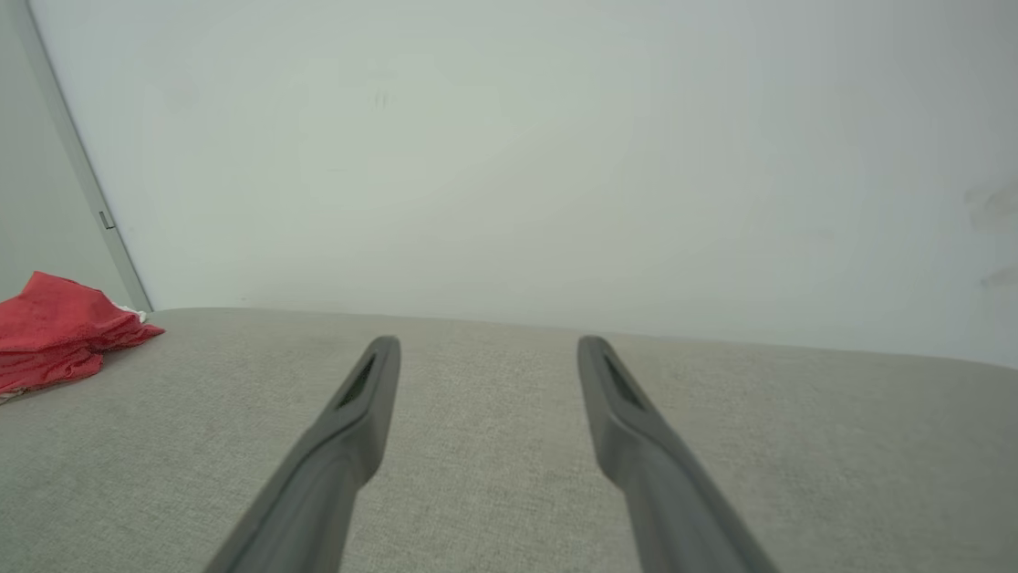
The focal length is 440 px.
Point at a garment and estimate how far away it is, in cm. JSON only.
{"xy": [28, 341], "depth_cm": 40.8}
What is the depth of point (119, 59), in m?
0.713
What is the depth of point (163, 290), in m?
0.927
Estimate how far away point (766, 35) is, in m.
0.458
